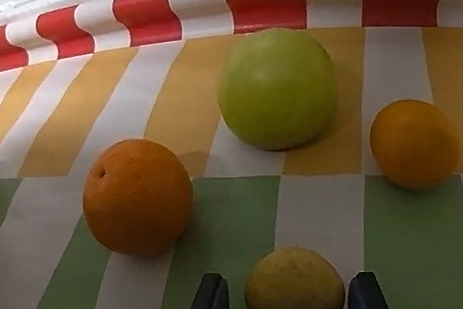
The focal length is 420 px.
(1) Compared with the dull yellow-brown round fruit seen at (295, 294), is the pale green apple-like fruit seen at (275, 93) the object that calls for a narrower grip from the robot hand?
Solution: No.
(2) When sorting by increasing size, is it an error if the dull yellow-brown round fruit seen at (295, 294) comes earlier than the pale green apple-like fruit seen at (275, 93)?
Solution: No.
